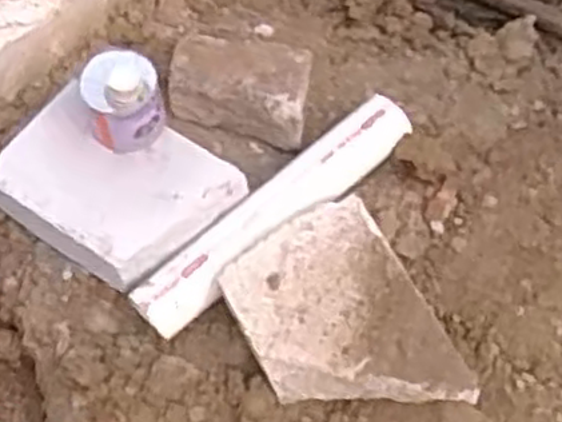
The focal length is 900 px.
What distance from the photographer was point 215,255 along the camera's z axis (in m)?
1.095

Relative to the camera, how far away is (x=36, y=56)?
4.293 feet

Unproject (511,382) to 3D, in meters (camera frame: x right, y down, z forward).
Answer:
(0.261, 0.194, 1.057)

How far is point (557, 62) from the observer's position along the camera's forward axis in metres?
1.301

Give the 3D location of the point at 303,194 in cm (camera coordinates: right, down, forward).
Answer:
(2.8, -2.1, 112.5)

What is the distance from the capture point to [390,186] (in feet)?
3.905

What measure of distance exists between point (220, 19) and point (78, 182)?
430 millimetres

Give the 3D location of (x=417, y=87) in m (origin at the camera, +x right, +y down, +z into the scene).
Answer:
(0.196, -0.178, 1.323)

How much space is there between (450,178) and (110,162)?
432 millimetres

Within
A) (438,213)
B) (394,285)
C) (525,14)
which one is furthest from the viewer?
(525,14)

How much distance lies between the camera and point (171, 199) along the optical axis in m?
1.104

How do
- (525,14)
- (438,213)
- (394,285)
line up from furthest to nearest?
(525,14) > (438,213) > (394,285)

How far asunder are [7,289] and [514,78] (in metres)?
0.761

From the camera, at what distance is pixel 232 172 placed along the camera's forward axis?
1.132 metres

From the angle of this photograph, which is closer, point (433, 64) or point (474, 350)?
point (474, 350)

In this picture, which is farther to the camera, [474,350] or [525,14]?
[525,14]

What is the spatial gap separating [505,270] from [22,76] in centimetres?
72.2

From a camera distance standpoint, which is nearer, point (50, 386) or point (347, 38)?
point (50, 386)

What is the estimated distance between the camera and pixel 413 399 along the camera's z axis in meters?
1.029

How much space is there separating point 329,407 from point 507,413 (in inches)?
7.88

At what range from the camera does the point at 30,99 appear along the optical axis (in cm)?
132.2

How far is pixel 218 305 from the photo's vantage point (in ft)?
3.686

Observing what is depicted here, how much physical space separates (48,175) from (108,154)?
0.079m
